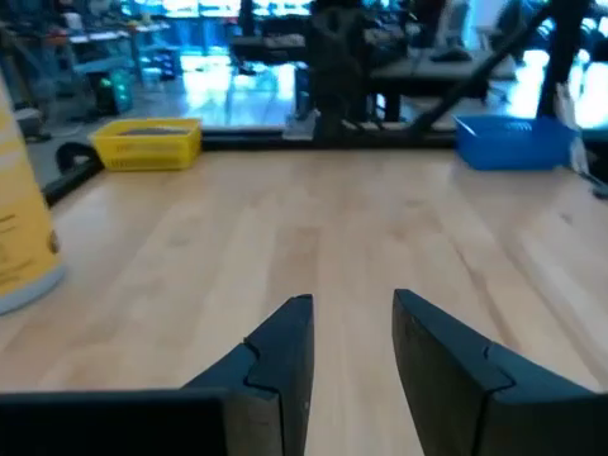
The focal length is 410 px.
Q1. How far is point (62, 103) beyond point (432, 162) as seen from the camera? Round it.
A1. roughly 3.28 m

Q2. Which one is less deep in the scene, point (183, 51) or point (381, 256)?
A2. point (381, 256)

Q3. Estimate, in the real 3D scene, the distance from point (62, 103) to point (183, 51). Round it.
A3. roughly 1.25 m

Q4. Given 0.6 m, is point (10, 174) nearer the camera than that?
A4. yes

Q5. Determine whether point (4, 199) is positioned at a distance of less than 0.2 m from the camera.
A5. no

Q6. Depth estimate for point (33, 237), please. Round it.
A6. roughly 0.35 m

